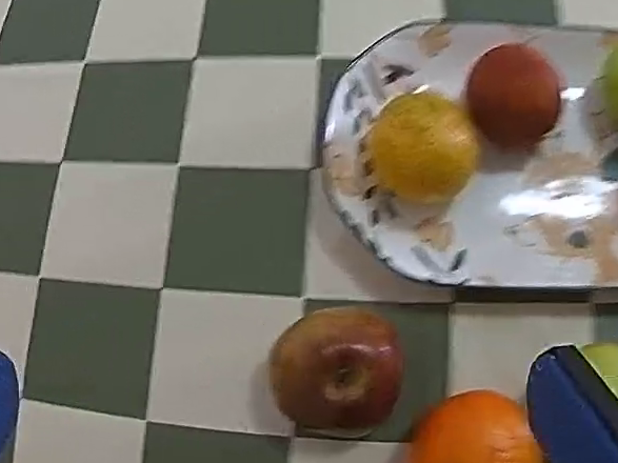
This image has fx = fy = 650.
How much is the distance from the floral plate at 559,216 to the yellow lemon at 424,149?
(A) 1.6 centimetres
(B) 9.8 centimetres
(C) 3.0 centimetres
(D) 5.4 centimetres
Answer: (B)
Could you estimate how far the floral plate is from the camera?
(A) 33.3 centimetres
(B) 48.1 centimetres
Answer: (A)
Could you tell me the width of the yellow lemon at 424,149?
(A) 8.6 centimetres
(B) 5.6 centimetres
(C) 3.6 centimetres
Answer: (B)
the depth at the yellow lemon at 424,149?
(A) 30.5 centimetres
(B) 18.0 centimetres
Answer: (A)
